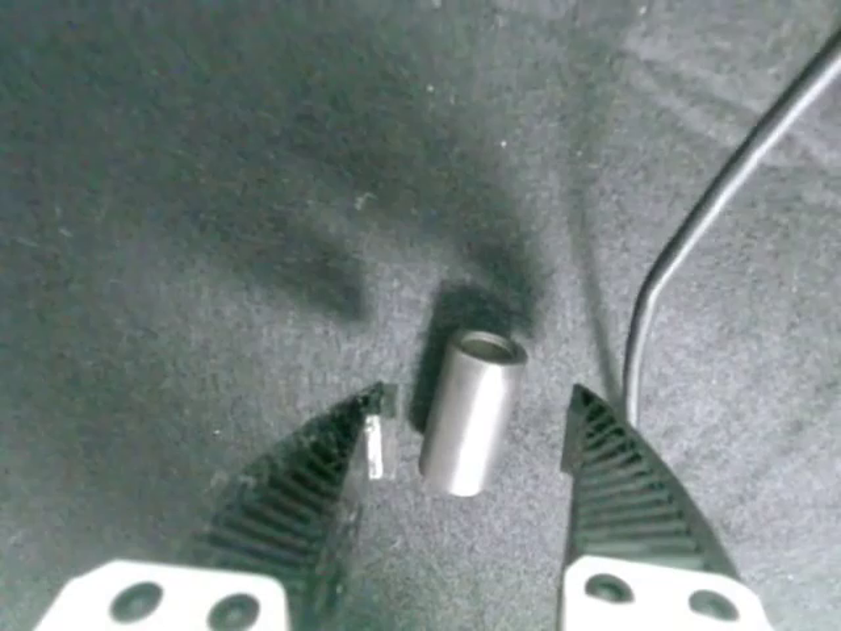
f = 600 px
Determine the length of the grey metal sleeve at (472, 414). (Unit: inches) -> 1.9 in
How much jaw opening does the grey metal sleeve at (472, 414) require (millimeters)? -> 22 mm
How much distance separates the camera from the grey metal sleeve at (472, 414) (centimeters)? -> 16.8 cm
